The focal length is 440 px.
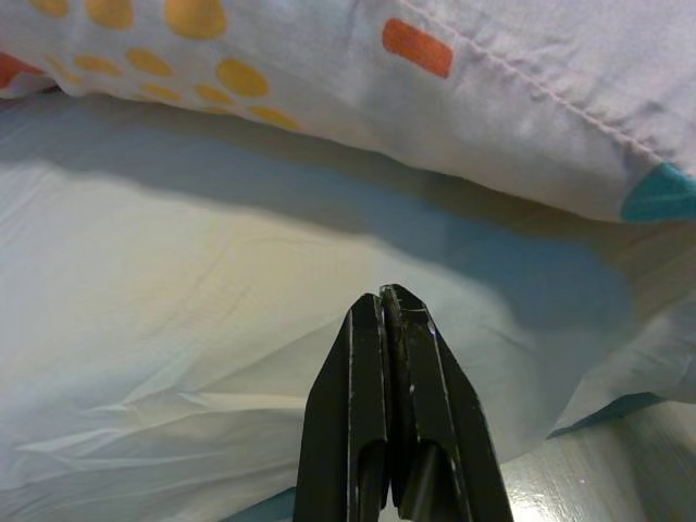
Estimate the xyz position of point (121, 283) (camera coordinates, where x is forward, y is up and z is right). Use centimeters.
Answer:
(18.5, -0.9, -9.5)

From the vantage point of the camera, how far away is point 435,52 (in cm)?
9.8

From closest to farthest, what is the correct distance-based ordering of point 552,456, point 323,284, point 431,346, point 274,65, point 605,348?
point 431,346 → point 274,65 → point 323,284 → point 605,348 → point 552,456

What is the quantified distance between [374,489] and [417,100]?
8.4 centimetres

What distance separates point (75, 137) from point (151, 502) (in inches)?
7.54

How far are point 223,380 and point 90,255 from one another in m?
0.084

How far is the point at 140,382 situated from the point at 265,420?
0.050 metres

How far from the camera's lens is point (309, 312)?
0.171m

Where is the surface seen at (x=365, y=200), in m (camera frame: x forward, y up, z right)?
(0.176, 0.024, 0.006)

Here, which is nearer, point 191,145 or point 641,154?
point 641,154

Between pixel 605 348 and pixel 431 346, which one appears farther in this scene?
pixel 605 348

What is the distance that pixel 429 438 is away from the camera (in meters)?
0.066

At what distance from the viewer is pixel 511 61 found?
3.71 inches

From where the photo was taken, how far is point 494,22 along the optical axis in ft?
0.303

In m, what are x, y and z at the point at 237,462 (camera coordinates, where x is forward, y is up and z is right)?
(0.201, -0.090, -0.051)

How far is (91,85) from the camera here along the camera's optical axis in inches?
6.67

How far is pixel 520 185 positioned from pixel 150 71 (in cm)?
12.0

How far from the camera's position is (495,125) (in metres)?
0.102

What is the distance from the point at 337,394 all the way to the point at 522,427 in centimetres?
20.0

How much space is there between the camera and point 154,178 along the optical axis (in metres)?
0.202

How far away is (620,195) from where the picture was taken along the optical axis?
104 mm

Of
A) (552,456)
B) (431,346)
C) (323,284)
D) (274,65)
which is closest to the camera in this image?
(431,346)

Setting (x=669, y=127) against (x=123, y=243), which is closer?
(x=669, y=127)
